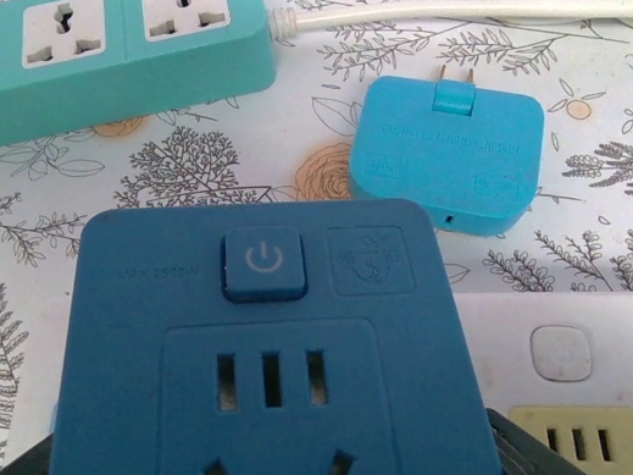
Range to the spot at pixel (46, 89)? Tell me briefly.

The distance between the lens and the spot at pixel (46, 89) is 19.8 cm.

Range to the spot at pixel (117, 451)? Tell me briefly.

The distance between the lens and the spot at pixel (117, 451) is 6.9 cm.

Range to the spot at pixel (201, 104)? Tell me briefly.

The distance between the lens and the spot at pixel (201, 104) is 22.4 cm.

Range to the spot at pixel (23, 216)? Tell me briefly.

The distance between the lens and the spot at pixel (23, 216) is 20.3 cm.

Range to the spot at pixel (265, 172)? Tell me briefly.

The distance between the lens and the spot at pixel (265, 172) is 20.9 cm.

